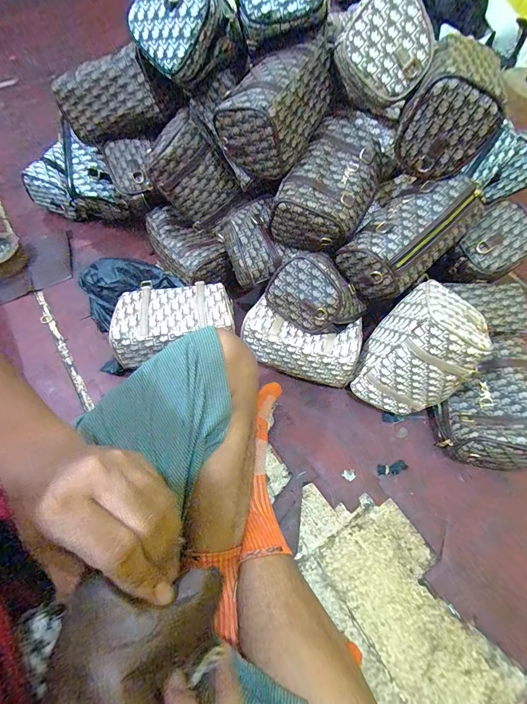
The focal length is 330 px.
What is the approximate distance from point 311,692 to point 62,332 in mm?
777

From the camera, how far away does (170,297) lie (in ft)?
2.152

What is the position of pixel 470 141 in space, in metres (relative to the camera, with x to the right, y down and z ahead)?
(0.307, -0.312, 0.492)

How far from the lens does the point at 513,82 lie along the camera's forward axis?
133.8 cm

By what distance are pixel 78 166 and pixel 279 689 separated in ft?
3.351

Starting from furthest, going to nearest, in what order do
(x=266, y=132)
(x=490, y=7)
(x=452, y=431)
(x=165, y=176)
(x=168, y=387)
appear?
1. (x=490, y=7)
2. (x=165, y=176)
3. (x=452, y=431)
4. (x=266, y=132)
5. (x=168, y=387)

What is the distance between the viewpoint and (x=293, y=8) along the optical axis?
518mm

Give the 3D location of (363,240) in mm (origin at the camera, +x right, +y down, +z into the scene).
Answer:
(169, -189, 563)

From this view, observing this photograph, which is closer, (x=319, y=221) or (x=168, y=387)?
(x=168, y=387)

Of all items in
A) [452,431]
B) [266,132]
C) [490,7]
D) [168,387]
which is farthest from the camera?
[490,7]

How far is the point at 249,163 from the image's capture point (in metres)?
0.590

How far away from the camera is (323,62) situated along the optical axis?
576 mm

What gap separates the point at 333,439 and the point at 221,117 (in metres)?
0.604

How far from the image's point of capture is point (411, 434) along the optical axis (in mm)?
658

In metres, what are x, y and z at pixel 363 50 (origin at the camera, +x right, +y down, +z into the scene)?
(0.156, -0.470, 0.518)

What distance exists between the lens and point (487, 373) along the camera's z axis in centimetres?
60.7

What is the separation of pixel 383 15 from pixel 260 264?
0.408 metres

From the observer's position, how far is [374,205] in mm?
652

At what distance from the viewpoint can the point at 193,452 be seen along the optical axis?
44.2cm

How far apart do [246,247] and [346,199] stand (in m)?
0.196

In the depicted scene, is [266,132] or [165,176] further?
[165,176]

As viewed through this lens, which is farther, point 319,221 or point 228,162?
point 228,162

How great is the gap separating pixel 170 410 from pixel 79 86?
2.266ft
